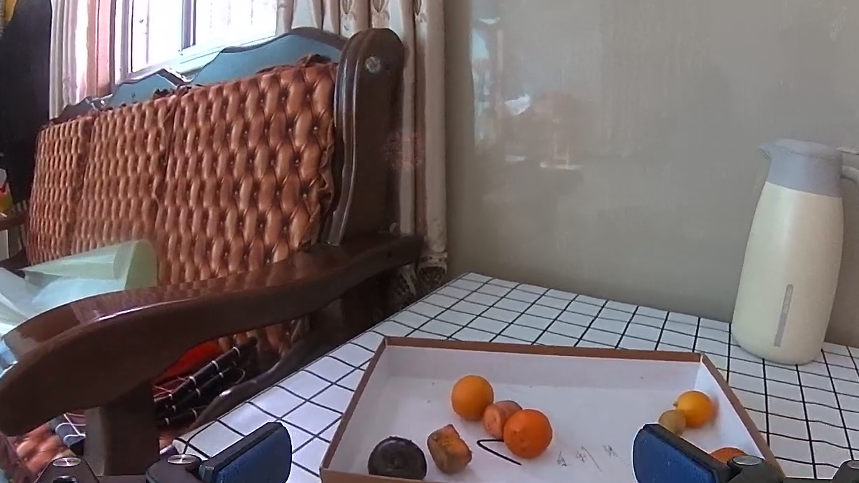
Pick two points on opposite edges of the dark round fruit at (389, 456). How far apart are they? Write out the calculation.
Physical size ~ 4.2 cm
Edges: (369, 454), (426, 460)
Size in pixels = sqrt((426 - 369)**2 + (460 - 454)**2) = 57 px
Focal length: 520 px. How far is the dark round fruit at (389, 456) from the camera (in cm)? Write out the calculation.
Depth = focal length * physical size / size in pixels = 520 * 4.2 / 57 = 38.3 cm
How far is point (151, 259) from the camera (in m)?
0.914
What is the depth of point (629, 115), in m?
0.707
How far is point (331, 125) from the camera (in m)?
0.739
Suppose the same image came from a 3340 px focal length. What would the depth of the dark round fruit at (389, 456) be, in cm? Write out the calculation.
Depth = focal length * physical size / size in pixels = 3340 * 4.2 / 57 = 246.1 cm
